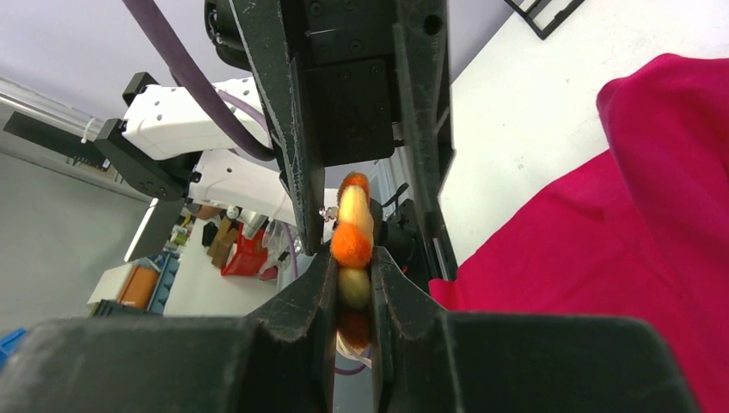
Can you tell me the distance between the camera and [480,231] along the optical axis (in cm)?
49.4

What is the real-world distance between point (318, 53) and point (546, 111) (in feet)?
1.312

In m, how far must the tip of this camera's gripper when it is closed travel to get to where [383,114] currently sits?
0.074

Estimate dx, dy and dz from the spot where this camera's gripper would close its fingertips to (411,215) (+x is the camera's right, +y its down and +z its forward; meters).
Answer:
(0.086, -0.002, 0.481)

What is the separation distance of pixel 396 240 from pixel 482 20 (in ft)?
1.350

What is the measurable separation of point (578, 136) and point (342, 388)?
509 mm

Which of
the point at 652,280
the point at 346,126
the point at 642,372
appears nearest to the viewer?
the point at 642,372

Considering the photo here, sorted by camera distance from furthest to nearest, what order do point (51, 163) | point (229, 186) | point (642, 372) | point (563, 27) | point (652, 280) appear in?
point (51, 163)
point (563, 27)
point (229, 186)
point (652, 280)
point (642, 372)

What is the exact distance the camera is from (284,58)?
0.145m

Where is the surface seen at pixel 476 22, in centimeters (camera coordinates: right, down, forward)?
(20.0, -31.8, 64.4)

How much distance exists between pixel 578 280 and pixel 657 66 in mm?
200

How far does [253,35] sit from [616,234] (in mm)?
345

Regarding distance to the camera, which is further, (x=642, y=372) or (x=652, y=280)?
(x=652, y=280)

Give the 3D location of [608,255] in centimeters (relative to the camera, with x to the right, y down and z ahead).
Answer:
(22.6, 4.5, 33.9)

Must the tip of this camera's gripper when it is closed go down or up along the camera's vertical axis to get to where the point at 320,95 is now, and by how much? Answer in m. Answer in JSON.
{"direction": "up", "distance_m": 0.072}

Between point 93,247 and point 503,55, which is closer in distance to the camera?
point 503,55

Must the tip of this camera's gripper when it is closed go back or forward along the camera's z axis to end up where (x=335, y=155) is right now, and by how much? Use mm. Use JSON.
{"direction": "forward", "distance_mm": 48}

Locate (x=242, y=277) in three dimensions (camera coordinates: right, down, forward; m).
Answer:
(-0.893, 0.536, 2.797)

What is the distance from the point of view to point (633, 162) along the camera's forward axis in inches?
9.26

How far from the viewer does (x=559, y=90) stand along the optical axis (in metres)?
0.469

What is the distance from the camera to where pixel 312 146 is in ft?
0.518

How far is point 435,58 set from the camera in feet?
0.461

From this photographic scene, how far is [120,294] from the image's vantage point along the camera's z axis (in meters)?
2.212

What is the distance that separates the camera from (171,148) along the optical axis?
388mm

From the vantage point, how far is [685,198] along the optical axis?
0.709ft

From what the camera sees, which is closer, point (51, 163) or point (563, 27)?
point (563, 27)

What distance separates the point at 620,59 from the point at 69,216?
3.300 meters
